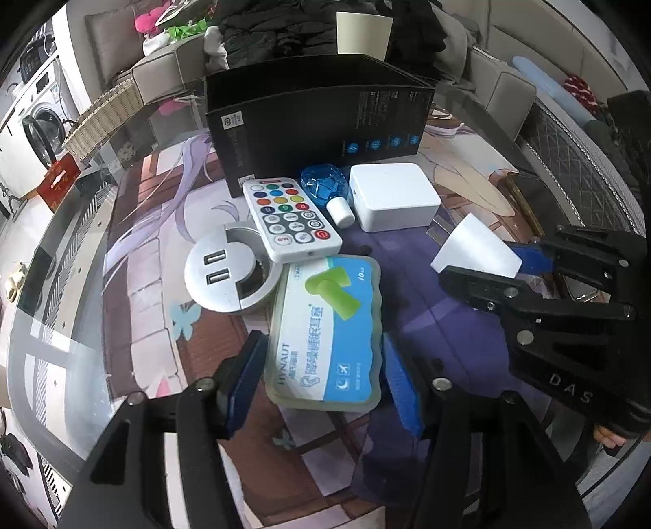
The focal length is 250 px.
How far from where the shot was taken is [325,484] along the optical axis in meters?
0.09

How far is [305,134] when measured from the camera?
0.16 m

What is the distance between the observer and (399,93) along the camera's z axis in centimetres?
14.8

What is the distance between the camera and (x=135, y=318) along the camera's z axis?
130 millimetres

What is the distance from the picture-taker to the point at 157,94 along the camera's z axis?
1.693 ft

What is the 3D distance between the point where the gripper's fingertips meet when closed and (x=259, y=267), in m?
0.05

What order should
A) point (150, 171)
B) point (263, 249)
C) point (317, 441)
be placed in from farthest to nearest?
point (150, 171) > point (263, 249) > point (317, 441)

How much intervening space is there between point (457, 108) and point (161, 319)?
0.48 metres

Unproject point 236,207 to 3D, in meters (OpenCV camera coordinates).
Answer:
(-0.065, -0.047, 0.175)

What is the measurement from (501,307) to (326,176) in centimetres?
14.0

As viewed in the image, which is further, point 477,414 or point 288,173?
point 288,173

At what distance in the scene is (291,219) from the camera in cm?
14.3

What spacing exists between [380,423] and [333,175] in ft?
0.53

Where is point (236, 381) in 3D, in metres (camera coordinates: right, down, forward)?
(-0.031, 0.039, 0.078)

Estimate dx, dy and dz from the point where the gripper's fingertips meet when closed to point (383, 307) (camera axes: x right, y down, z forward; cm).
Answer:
(3.4, -1.4, 0.9)

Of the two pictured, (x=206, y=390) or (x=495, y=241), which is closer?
(x=206, y=390)

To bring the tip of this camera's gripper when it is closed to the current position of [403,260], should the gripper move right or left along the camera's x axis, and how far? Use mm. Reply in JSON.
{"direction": "right", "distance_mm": 52}

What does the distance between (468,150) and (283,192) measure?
22.4 centimetres

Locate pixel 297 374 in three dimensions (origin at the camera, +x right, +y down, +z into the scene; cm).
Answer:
(-1.2, 4.5, 10.2)

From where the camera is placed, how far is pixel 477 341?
129 mm

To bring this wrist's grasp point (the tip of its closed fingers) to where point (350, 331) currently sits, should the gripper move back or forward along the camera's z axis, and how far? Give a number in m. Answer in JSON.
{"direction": "back", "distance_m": 0.019}

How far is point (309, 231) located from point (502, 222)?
17.3 cm

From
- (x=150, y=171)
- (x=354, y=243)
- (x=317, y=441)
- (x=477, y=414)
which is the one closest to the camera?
(x=477, y=414)

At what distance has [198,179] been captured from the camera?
193mm

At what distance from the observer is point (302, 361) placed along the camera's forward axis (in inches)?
4.13

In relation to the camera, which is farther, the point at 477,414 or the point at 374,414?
the point at 374,414

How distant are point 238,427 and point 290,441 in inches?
1.93
